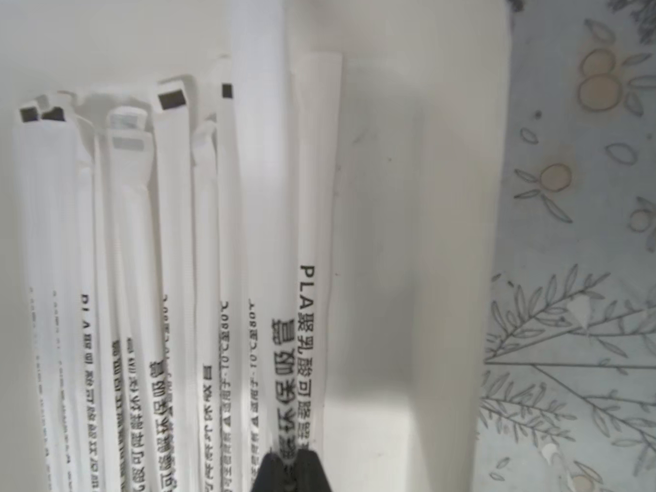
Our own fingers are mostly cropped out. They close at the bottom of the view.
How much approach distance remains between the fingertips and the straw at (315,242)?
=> 4.6 cm.
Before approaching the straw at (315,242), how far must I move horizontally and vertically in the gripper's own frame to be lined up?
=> 0.8 cm right, then 4.8 cm up.
